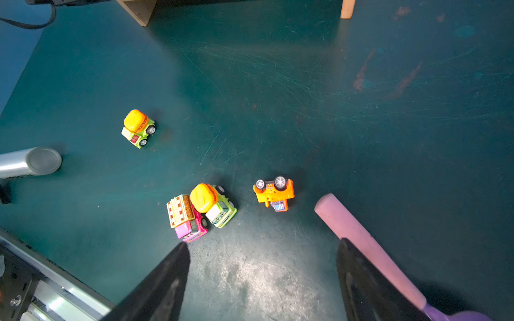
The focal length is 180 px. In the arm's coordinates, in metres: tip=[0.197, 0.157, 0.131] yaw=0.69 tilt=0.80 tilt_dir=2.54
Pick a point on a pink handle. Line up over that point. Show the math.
Pink handle: at (332, 212)
Spot straight below the gripper: (285, 226)
Offset right in the image ≈ 0.050 m
Offset up in the image ≈ 0.015 m
Image right, in the arm's axes = (cos(yaw), sin(yaw)) = (cos(0.69), sin(0.69)) = (0.771, 0.637)
Image up, in the arm's axes = (-sin(yaw), cos(yaw)) = (-0.637, 0.771)
Move = offset right × image right + offset up × image up = 0.050 × (0.771, 0.637) + 0.015 × (-0.637, 0.771) = (0.029, 0.043) m
Target = tip + move = (0.197, 0.157) + (0.029, 0.043) = (0.226, 0.200) m
Length of the move = √(0.029² + 0.043²) = 0.052 m
Lined up before moving (within 0.02 m)? 0.052 ≥ 0.02, so no
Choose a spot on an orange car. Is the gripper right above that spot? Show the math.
Orange car: at (273, 192)
Spot straight below the gripper: (285, 226)
Offset right in the image ≈ -0.008 m
Offset up in the image ≈ 0.034 m
Image right, in the arm's axes = (cos(yaw), sin(yaw)) = (cos(0.69), sin(0.69)) = (0.771, 0.637)
Image up, in the arm's axes = (-sin(yaw), cos(yaw)) = (-0.637, 0.771)
Move = offset right × image right + offset up × image up = -0.008 × (0.771, 0.637) + 0.034 × (-0.637, 0.771) = (-0.028, 0.021) m
Target = tip + move = (0.197, 0.157) + (-0.028, 0.021) = (0.169, 0.178) m
Length of the move = √((-0.028)² + 0.021²) = 0.035 m
Lined up (within 0.02 m)? 0.035 ≥ 0.02, so no
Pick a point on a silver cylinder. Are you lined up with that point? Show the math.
Silver cylinder: at (45, 156)
Spot straight below the gripper: (285, 226)
Offset right in the image ≈ -0.419 m
Offset up in the image ≈ 0.099 m
Image right, in the arm's axes = (cos(yaw), sin(yaw)) = (cos(0.69), sin(0.69)) = (0.771, 0.637)
Image up, in the arm's axes = (-sin(yaw), cos(yaw)) = (-0.637, 0.771)
Move = offset right × image right + offset up × image up = -0.419 × (0.771, 0.637) + 0.099 × (-0.637, 0.771) = (-0.386, -0.191) m
Target = tip + move = (0.197, 0.157) + (-0.386, -0.191) = (-0.189, -0.034) m
Length of the move = √((-0.386)² + (-0.191)²) = 0.431 m
Lined up (within 0.02 m)? 0.431 ≥ 0.02, so no
